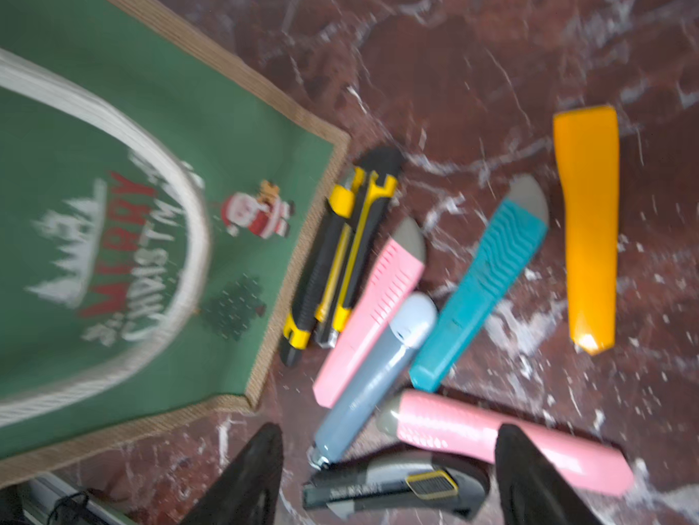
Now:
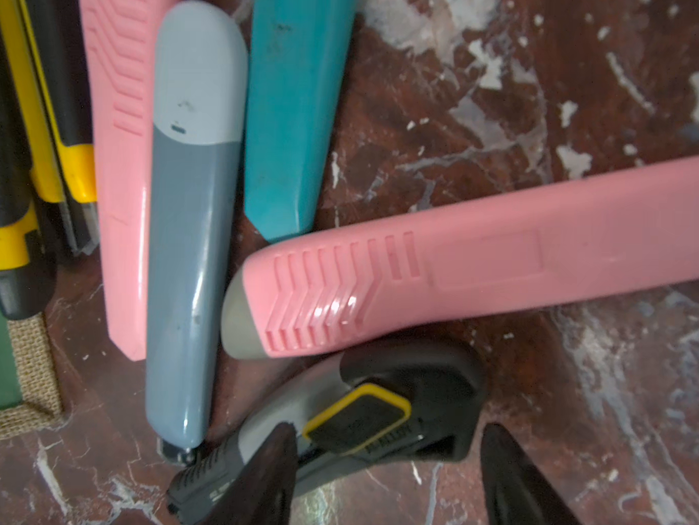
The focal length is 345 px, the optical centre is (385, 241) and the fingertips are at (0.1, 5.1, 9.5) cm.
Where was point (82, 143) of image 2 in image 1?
[348, 308]
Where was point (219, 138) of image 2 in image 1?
[413, 346]
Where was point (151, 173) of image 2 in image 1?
[377, 339]
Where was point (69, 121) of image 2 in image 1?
[348, 298]
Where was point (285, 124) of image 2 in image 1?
[441, 352]
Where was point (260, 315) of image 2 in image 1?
[402, 420]
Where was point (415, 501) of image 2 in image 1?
out of view
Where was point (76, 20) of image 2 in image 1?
[369, 266]
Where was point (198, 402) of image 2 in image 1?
[348, 441]
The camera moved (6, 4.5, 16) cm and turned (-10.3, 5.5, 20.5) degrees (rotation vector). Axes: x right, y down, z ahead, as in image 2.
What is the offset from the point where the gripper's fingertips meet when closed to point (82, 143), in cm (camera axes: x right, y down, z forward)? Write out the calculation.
Match in image 1: (348, 308)
Lens distortion: small
With the camera's turn undone = (348, 308) rotated by (10.3, -5.5, -20.5) degrees = (331, 261)
Shift in x = 331 − 82 = 249 px
Pixels from centre = 331 − 385 = -54 px
Depth = (focal length × move right − pixels from centre × move ahead) ÷ shift = (345 × 6 − (-54) × 16) ÷ 249 = (2070 − (-864)) ÷ 249 = 2934 ÷ 249 = 11.8 cm
Right of the camera ≈ -10.4 cm
Down from the camera ≈ -3.1 cm
From the fingertips = (right, down, depth) − fingertips = (-10.4, -3.1, 11.8) − (0.1, 5.1, 9.5) = (-10.5, -8.2, 2.3) cm
Between the fingers? no
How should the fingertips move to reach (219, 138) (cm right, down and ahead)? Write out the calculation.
Match in image 1: (413, 346)
Lens distortion: small
With the camera's turn undone = (413, 346) rotated by (10.3, -5.5, -20.5) degrees = (403, 272)
Shift in x = 403 − 219 = 184 px
Pixels from centre = 403 − 385 = 18 px
Depth = (focal length × move right − pixels from centre × move ahead) ÷ shift = (345 × 6 − 18 × 16) ÷ 184 = (2070 − 288) ÷ 184 = 1782 ÷ 184 = 9.7 cm
Right of the camera ≈ -4.7 cm
Down from the camera ≈ -2.7 cm
From the fingertips = (right, down, depth) − fingertips = (-4.7, -2.7, 9.7) − (0.1, 5.1, 9.5) = (-4.8, -7.8, 0.2) cm
Between the fingers? no
